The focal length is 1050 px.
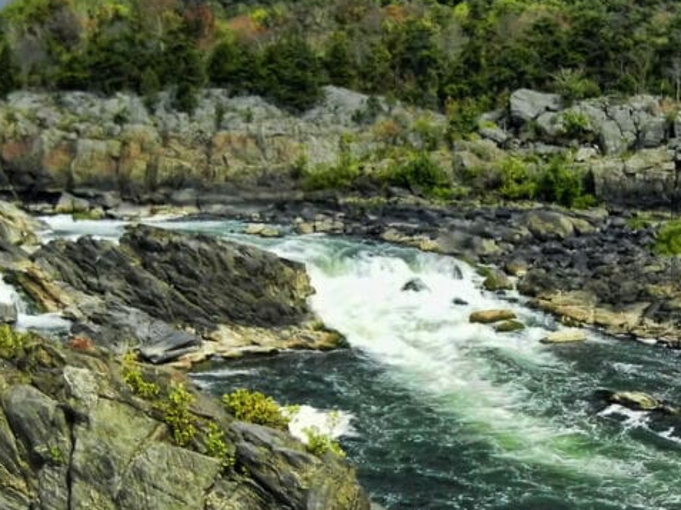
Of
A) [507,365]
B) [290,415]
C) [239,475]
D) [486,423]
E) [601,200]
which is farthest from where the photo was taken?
[601,200]

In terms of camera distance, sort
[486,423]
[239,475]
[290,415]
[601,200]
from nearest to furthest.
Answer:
1. [239,475]
2. [290,415]
3. [486,423]
4. [601,200]

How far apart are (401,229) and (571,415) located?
32577 millimetres

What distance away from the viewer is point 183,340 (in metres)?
46.5

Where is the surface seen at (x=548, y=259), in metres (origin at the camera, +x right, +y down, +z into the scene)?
(12.16, 0.24, 60.85)

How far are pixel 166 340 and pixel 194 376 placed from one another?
3401 millimetres

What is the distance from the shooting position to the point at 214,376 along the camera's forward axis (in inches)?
1717

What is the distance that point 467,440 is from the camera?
117 ft

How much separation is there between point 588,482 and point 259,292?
22376 mm

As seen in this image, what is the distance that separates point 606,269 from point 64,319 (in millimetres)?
27908

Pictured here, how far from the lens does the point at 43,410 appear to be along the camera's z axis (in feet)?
81.9

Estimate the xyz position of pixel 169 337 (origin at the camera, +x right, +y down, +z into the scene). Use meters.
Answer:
(-7.41, 3.65, 46.62)

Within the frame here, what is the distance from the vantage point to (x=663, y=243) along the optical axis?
60.5 metres

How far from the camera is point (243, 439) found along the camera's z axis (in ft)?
79.3

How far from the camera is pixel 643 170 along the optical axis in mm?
76927

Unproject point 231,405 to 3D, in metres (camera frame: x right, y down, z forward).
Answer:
(-2.66, 3.72, 26.17)

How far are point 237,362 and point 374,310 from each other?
8.96 metres

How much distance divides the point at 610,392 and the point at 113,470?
22308 millimetres

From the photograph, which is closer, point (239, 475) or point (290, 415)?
point (239, 475)

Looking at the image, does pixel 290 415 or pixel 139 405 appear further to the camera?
pixel 290 415

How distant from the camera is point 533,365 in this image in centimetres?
4446

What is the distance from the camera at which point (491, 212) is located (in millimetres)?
73326
